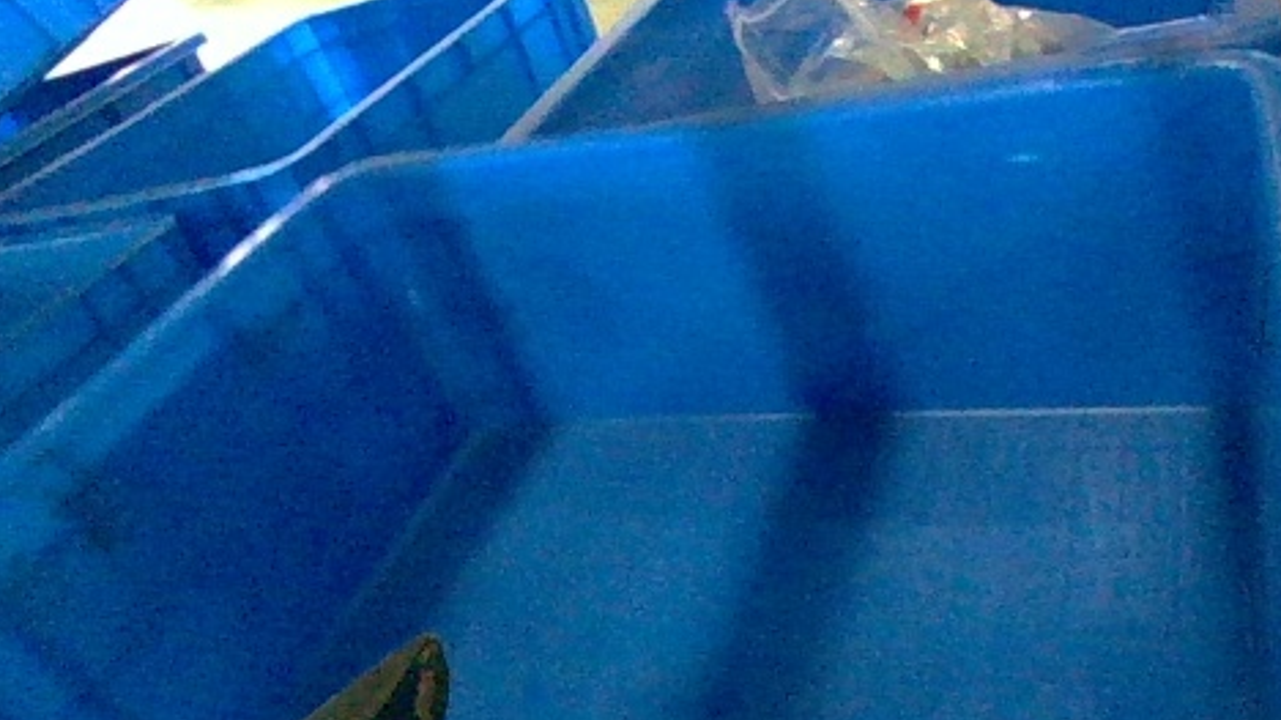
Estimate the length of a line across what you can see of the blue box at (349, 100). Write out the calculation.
Actual size ~ 46.5 cm
Opposite edges: (41, 232), (585, 0)
Apparent size = sqrt((585 - 41)**2 + (232 - 0)**2) = 591 px
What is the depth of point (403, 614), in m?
0.519
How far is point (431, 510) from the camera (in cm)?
57.2
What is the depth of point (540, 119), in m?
0.567
